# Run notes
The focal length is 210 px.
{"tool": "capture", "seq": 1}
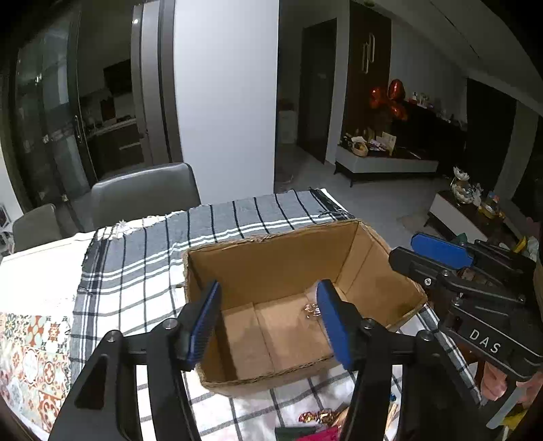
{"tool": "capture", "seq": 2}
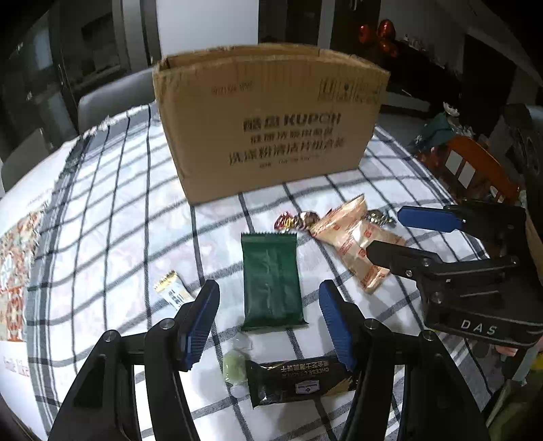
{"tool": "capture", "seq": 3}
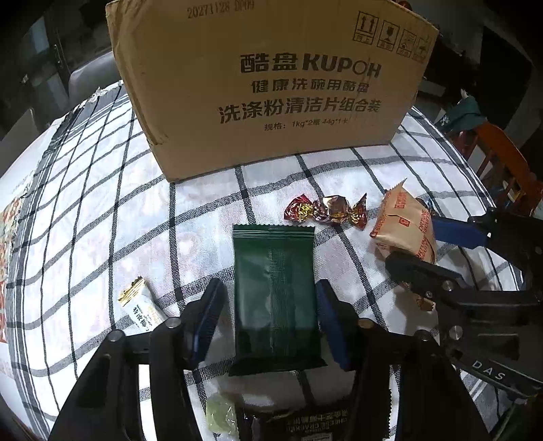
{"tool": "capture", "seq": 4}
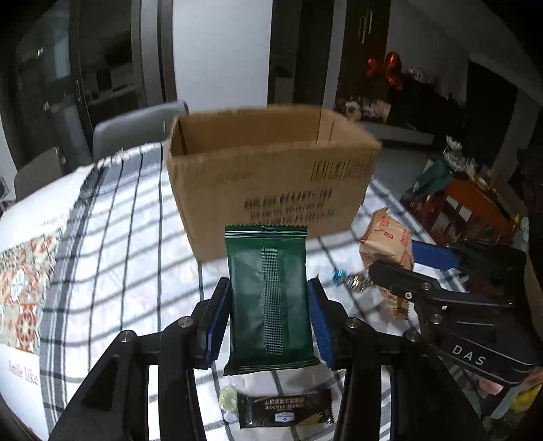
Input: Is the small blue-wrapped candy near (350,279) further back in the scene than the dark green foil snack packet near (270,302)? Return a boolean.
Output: true
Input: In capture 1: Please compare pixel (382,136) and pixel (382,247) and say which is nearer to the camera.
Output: pixel (382,247)
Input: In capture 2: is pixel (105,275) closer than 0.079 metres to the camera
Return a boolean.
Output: false
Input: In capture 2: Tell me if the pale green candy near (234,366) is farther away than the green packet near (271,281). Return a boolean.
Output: false
